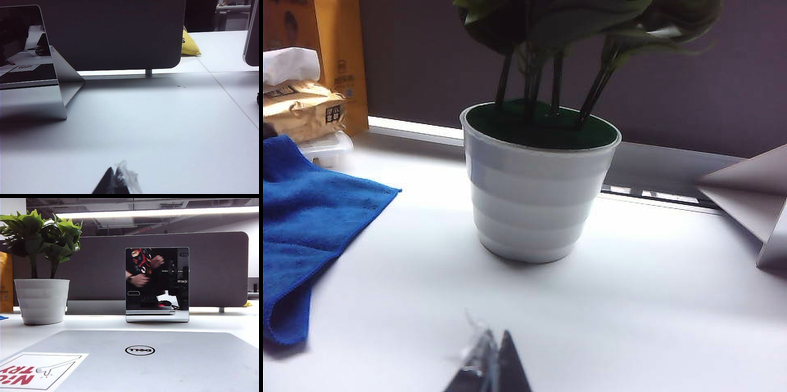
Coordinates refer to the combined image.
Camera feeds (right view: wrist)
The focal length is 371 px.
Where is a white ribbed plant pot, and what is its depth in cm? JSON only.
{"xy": [537, 192], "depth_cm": 33.3}
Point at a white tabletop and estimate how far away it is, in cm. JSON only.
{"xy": [656, 310], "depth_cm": 34.7}
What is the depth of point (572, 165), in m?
0.32
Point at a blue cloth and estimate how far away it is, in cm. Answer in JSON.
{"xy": [312, 230], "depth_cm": 38.7}
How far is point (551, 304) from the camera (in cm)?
33.8
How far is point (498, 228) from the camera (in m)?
0.37
